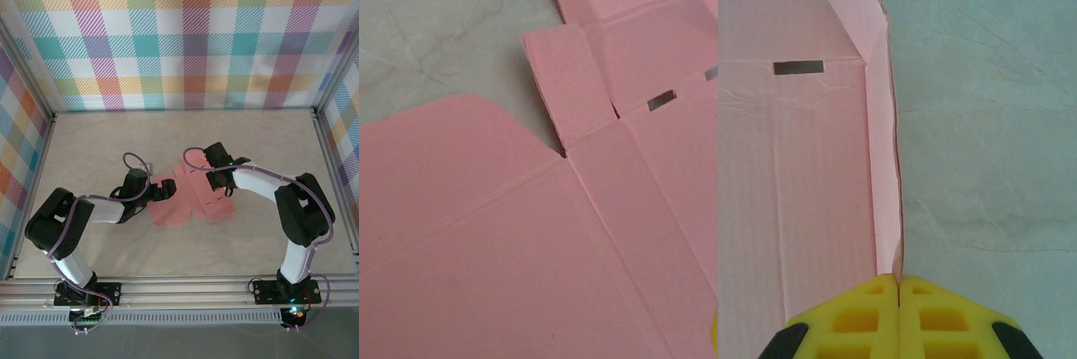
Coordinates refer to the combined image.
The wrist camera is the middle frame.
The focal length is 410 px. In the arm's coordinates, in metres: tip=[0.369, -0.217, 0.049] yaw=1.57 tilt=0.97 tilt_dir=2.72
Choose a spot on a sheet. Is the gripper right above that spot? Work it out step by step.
Sheet: at (488, 267)
Going straight down, the gripper lands at: (452, 322)
Error right in the image ≈ 0.011 m
Error up in the image ≈ 0.016 m
Image right, in the arm's axes = (cos(yaw), sin(yaw)) = (cos(1.57), sin(1.57)) = (0.001, 1.000)
Image up, in the arm's axes = (-sin(yaw), cos(yaw)) = (-1.000, 0.001)
Move = error right × image right + error up × image up = 0.011 × (0.001, 1.000) + 0.016 × (-1.000, 0.001) = (-0.016, 0.011) m
Target = tip + move = (0.369, -0.217) + (-0.016, 0.011) = (0.353, -0.206) m
Distance to move = √((-0.016)² + 0.011²) = 0.019 m
Lined up (within 0.02 m)? 0.019 < 0.02, so yes
